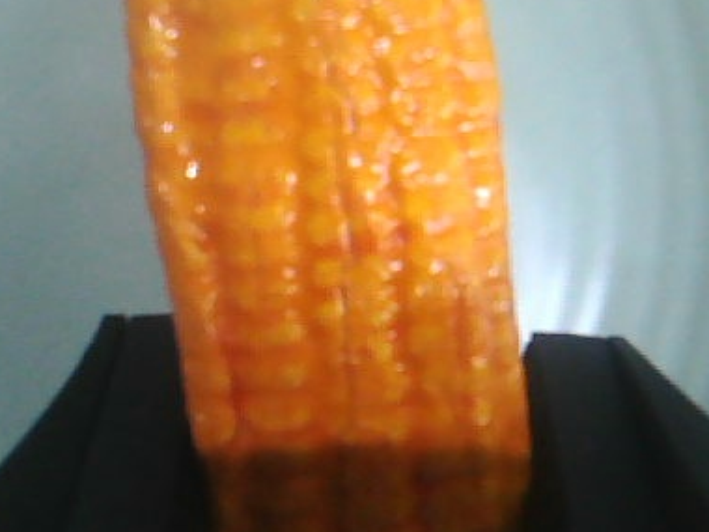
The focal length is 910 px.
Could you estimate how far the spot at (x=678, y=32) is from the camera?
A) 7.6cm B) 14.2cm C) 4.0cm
B
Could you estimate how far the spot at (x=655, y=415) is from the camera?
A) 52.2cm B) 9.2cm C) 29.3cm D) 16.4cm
B
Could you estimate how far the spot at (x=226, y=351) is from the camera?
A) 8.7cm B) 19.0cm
A
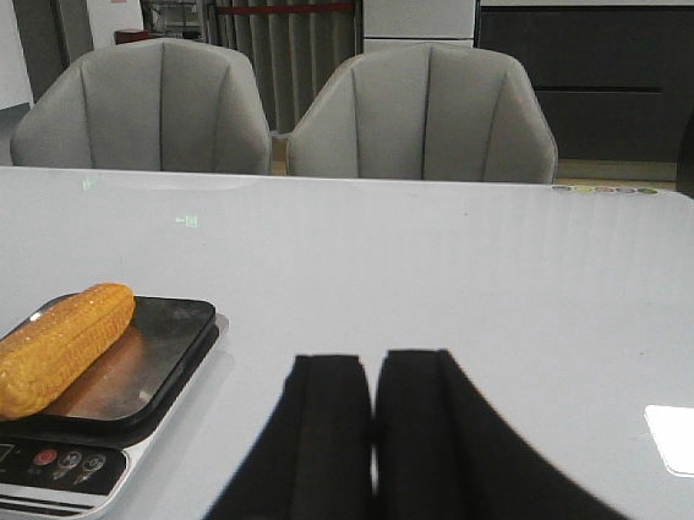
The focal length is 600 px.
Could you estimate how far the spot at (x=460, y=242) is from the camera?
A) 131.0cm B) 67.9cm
B
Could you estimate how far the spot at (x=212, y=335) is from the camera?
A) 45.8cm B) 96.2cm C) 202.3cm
A
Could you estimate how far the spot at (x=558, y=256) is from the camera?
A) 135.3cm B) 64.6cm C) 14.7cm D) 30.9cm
B
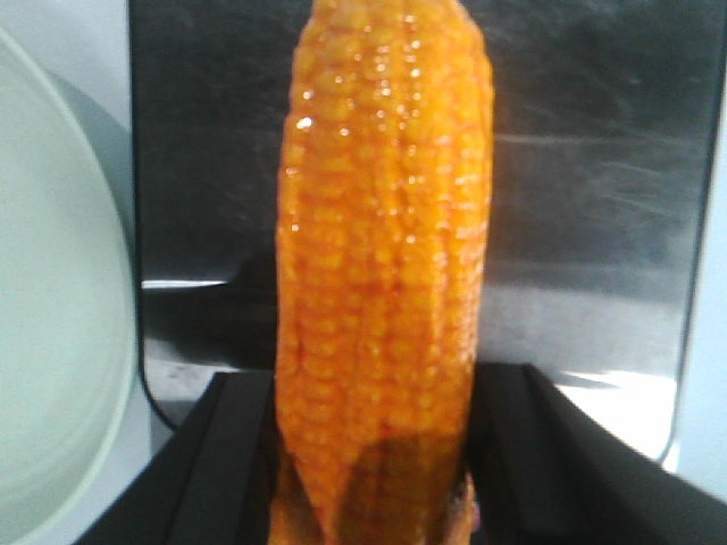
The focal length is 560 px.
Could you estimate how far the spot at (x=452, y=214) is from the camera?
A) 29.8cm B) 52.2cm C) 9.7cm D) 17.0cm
C
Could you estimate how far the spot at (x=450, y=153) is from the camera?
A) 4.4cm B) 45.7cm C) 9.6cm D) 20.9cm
C
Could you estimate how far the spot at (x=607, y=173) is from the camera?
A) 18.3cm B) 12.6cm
B
